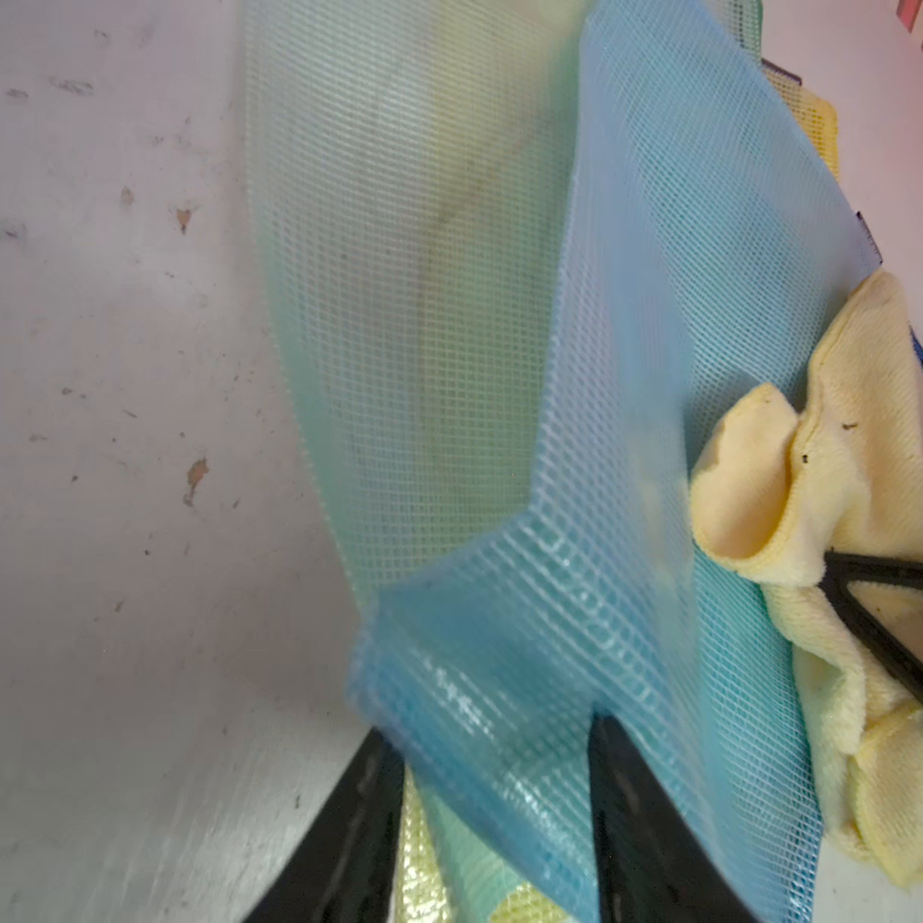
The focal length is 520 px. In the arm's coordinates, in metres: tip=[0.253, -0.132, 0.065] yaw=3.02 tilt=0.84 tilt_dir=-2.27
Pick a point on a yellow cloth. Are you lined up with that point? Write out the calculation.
Yellow cloth: pixel (800, 485)
Going straight down, the gripper lands at: (488, 746)
Gap right in the image ~ 0.143 m
Gap up in the image ~ 0.057 m
Image right, in the arm's axes = (cos(yaw), sin(yaw)) = (cos(3.02), sin(3.02)) = (-0.993, 0.121)
Image up, in the arm's axes = (-sin(yaw), cos(yaw)) = (-0.121, -0.993)
Move = gap right * image right + gap up * image up = 0.143 * (-0.993, 0.121) + 0.057 * (-0.121, -0.993) = (-0.149, -0.039) m
New position = tip + move = (0.253, -0.132) + (-0.149, -0.039) = (0.104, -0.171) m
Distance to move = sqrt((-0.149)**2 + (-0.039)**2) = 0.154 m
Lined up (within 0.02 m)? 0.154 >= 0.02, so no
